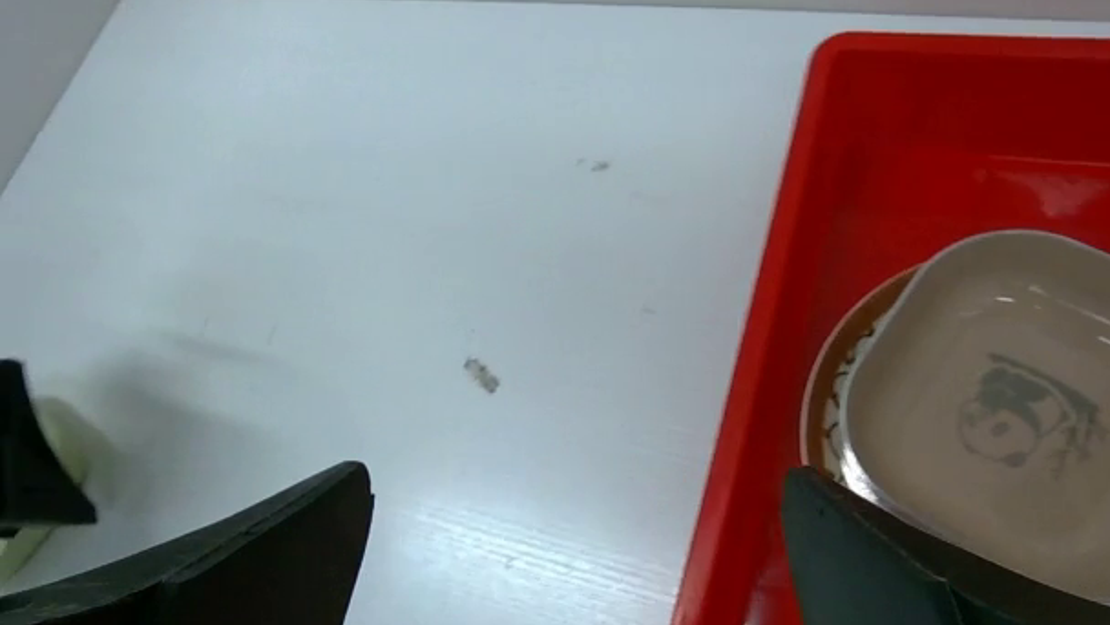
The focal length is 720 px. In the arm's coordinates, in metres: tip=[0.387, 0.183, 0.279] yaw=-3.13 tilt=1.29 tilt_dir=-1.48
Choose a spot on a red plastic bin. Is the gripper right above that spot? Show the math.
Red plastic bin: pixel (931, 139)
Spot straight below the gripper: (699, 593)
Offset right in the picture ≈ 0.144 m
Offset up in the picture ≈ 0.262 m
Picture right, in the arm's axes = (cos(yaw), sin(yaw)) = (cos(-3.13), sin(-3.13)) = (-1.000, -0.012)
Picture up, in the arm's axes = (-sin(yaw), cos(yaw)) = (0.012, -1.000)
Move = offset right · picture right + offset up · picture up = 0.144 · (-1.000, -0.012) + 0.262 · (0.012, -1.000) = (-0.141, -0.264) m
Goal = tip + move = (0.387, 0.183) + (-0.141, -0.264) = (0.246, -0.081) m
Distance to move = √((-0.141)² + (-0.264)²) = 0.299 m
Lined up (within 0.02 m)? 0.299 ≥ 0.02, so no
